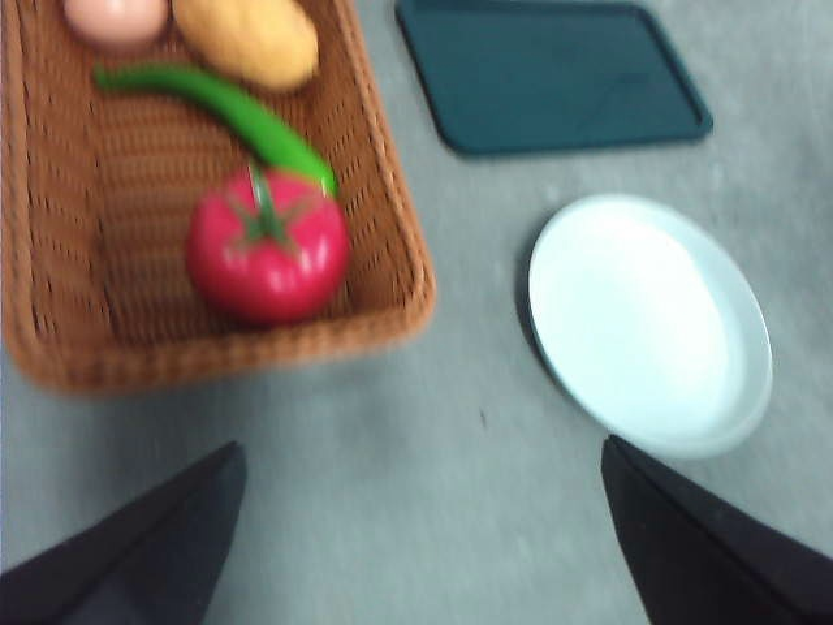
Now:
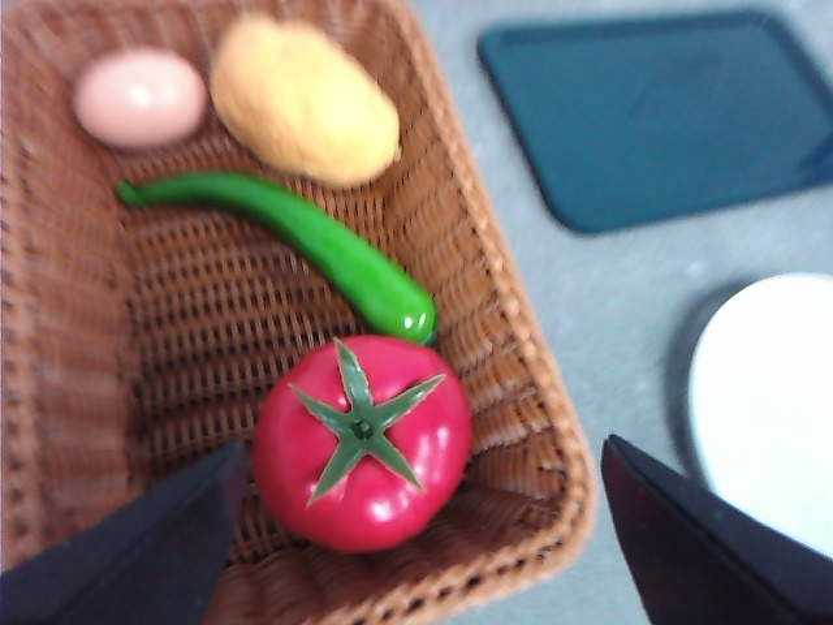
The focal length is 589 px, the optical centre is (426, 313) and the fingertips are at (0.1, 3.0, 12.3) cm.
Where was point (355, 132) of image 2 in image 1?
[282, 41]
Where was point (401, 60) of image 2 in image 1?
out of view
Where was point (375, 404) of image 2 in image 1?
[276, 208]
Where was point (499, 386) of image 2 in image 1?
[377, 233]
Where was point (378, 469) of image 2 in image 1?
[274, 248]
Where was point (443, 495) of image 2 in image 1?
[324, 285]
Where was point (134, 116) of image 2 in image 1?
[109, 18]
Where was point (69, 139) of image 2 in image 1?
[58, 31]
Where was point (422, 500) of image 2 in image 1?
[307, 282]
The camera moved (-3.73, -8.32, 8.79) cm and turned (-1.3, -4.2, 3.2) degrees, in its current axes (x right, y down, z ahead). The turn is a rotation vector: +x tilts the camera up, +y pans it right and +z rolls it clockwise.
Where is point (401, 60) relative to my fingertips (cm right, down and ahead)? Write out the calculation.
Same point in image 1: out of view, so can't triangulate
Estimated depth ≈ 30.0 cm
Right of the camera = (x − centre x) × depth ÷ focal length = (401 − 426) × 30.0 ÷ 589 = -1.3 cm
Down from the camera = (y − centre y) × depth ÷ focal length = (60 − 313) × 30.0 ÷ 589 = -12.9 cm
Offset = (right, down, depth) − fingertips = (-1.3, -12.9, 30.0) − (0.1, 3.0, 12.3) = (-1.4, -15.9, 17.7) cm
Would the fingertips close on that exact spot? no
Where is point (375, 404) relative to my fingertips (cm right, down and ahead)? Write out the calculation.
Same point in image 1: (276, 208)
Lens distortion: small
Corrected for the turn = (276, 208) rotated by (1.3, 4.2, -3.2) degrees = (315, 203)
Disparity in y = 203 − 404 = -201 px
Pixels from centre = 203 − 313 = -110 px
Depth = (focal length × move down − pixels from centre × move ahead) ÷ disparity = (589 × (-8.32) − (-110) × 8.79) ÷ (-201) = (-4900.48 − (-966.9)) ÷ (-201) = -3933.58 ÷ (-201) = 19.6 cm
Right of the camera = (x − centre x) × depth ÷ focal length = (375 − 426) × 19.6 ÷ 589 = -1.7 cm
Down from the camera = (y − centre y) × depth ÷ focal length = (404 − 313) × 19.6 ÷ 589 = 3.0 cm
Offset = (right, down, depth) − fingertips = (-1.7, 3.0, 19.6) − (0.1, 3.0, 12.3) = (-1.8, 0.0, 7.3) cm
Would the fingertips close on that exact spot? no
